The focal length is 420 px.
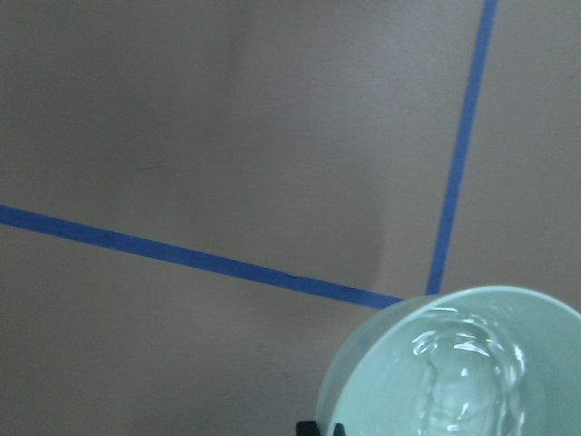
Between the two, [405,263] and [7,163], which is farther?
[405,263]

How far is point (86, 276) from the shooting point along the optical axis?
24.1cm

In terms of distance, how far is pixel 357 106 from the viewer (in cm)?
26.9

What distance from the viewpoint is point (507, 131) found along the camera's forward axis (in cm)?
29.1

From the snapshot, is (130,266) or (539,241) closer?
(130,266)

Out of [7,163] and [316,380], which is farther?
[316,380]

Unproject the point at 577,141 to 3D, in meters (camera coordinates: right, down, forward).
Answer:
(0.207, -0.057, 0.303)

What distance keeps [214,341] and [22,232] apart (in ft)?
0.410

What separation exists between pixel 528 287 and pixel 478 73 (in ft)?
0.504

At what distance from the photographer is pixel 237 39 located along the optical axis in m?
0.253

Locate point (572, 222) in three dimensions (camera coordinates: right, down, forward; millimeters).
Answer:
(204, 2, 304)

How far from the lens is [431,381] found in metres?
0.213

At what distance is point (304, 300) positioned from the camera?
0.266m

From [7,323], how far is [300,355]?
17.0 centimetres

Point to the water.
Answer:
(464, 368)

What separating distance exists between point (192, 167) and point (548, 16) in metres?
0.269

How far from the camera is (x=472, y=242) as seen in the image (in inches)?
11.35

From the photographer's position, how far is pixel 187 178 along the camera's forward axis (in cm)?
25.0
